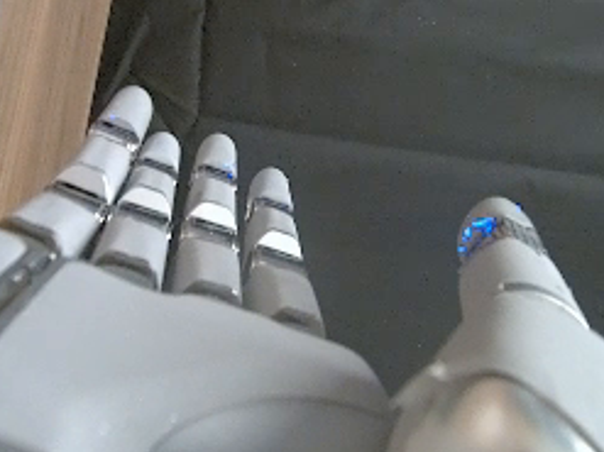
point 321,118 camera range (centimeters)	55
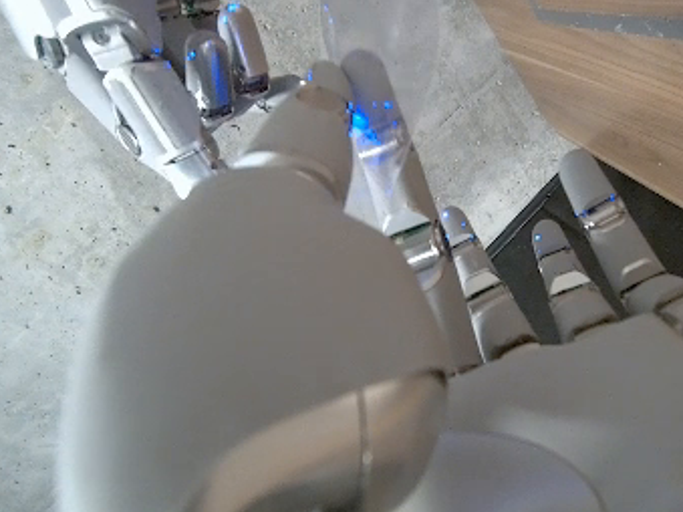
point 238,77 camera range (centimeters)	21
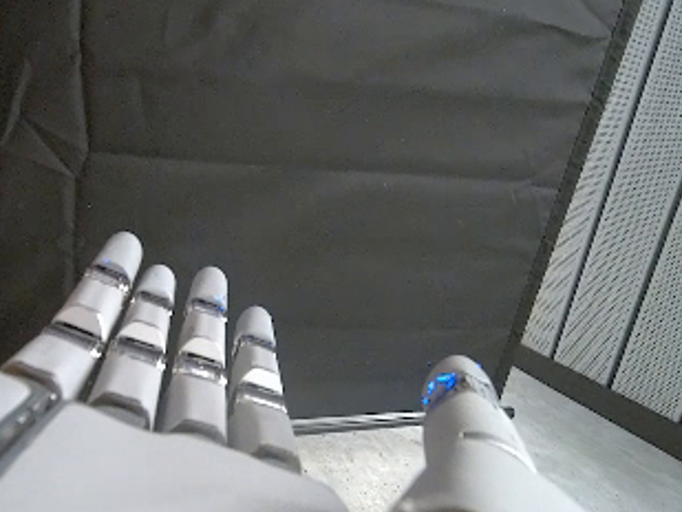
point 312,329 camera range (centimeters)	75
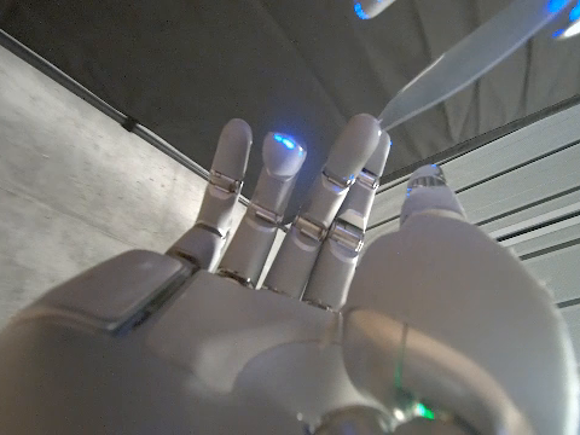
point 199,109 camera range (centimeters)	59
